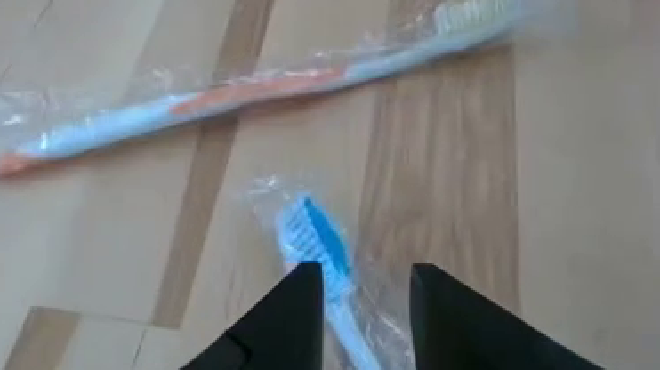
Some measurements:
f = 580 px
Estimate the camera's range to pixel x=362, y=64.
20.1cm, roughly.

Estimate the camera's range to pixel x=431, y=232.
16.9cm, roughly.

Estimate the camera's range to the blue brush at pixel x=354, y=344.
15.0cm, roughly.

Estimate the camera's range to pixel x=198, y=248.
16.7cm, roughly.

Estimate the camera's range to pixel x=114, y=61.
20.7cm, roughly.

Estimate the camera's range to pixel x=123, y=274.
16.3cm, roughly.

